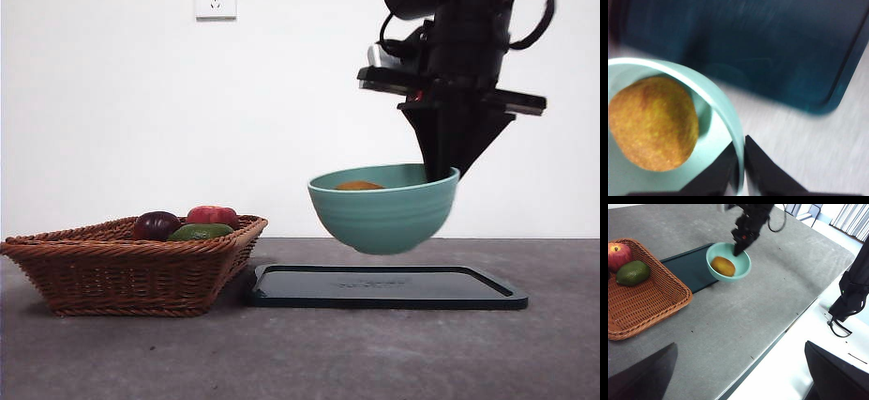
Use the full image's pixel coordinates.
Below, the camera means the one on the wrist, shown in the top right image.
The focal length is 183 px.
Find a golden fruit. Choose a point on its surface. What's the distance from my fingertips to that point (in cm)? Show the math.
Where the fingertips would meet: pixel (743, 141), depth ≈ 12.3 cm
Golden fruit: pixel (653, 123), depth ≈ 10.4 cm
Ahead = object depth − fingertip depth = 10.4 − 12.3 = -1.9 cm
Right of the fingertips ≈ -5.1 cm
Down from the fingertips ≈ -1.5 cm
Total distance = √(ahead² + right² + down²) = √((-1.9)² + (-5.1)² + (-1.5)²) = 5.6 cm
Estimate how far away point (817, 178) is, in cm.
22.7
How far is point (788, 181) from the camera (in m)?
0.072
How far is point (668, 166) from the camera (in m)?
0.117
